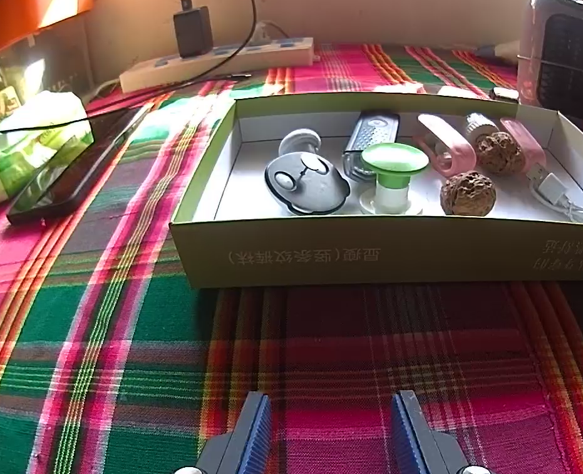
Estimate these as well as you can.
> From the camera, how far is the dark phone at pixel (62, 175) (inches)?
The distance between the camera and the dark phone at pixel (62, 175) comes out to 11 inches.
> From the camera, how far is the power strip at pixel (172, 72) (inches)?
The distance between the camera and the power strip at pixel (172, 72) comes out to 18 inches.
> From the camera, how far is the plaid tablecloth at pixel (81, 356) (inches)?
The distance between the camera and the plaid tablecloth at pixel (81, 356) comes out to 6 inches.
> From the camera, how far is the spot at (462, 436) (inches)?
The distance between the camera and the spot at (462, 436) comes out to 4 inches.
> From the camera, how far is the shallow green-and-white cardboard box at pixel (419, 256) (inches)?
The distance between the camera and the shallow green-and-white cardboard box at pixel (419, 256) comes out to 6 inches.
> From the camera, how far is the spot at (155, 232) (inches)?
The distance between the camera and the spot at (155, 232) comes out to 8 inches.
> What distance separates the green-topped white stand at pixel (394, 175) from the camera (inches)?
From the lens, the green-topped white stand at pixel (394, 175) is about 7 inches away.
